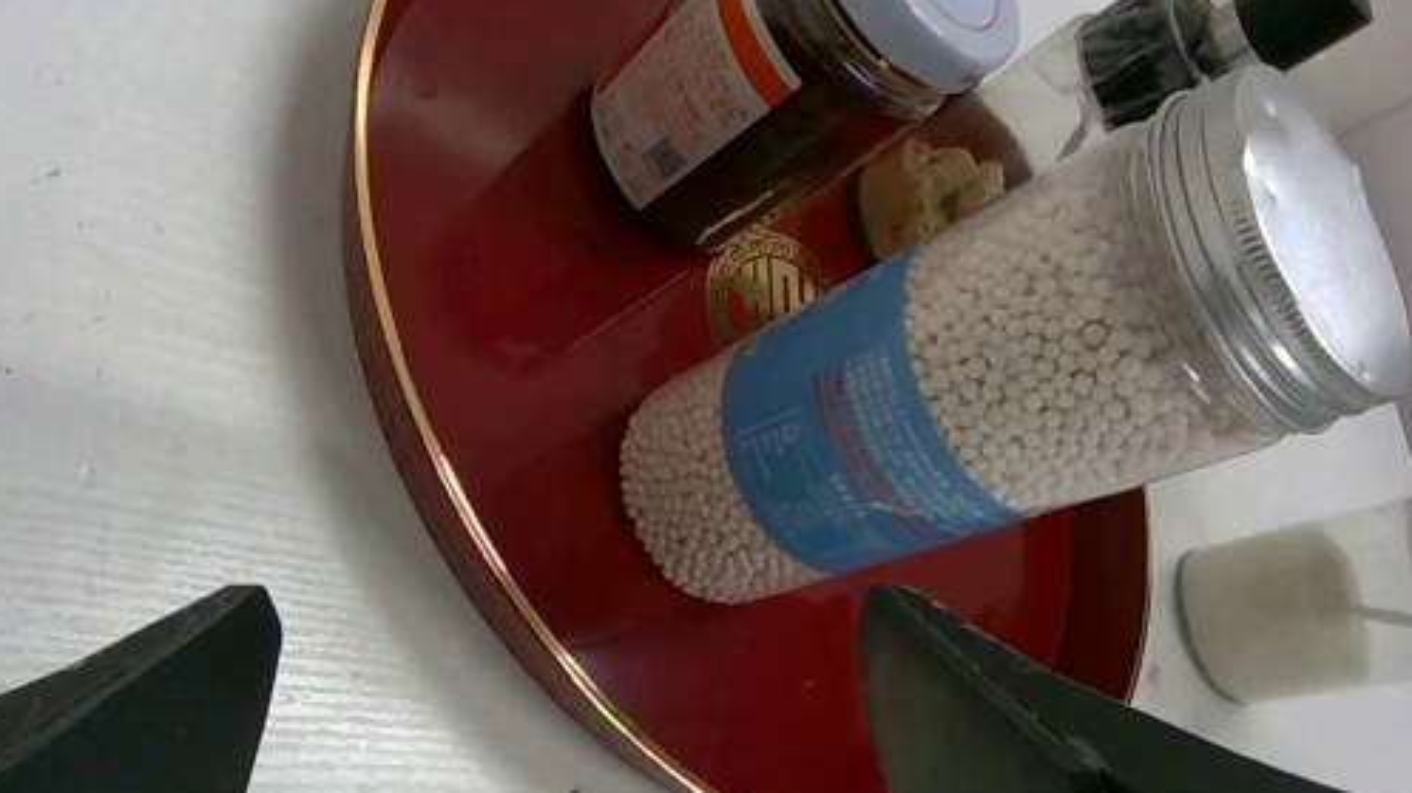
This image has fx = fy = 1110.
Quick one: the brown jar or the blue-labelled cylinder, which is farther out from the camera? the brown jar
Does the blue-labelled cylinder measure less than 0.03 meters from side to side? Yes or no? no
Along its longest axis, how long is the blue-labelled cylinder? 0.154 meters
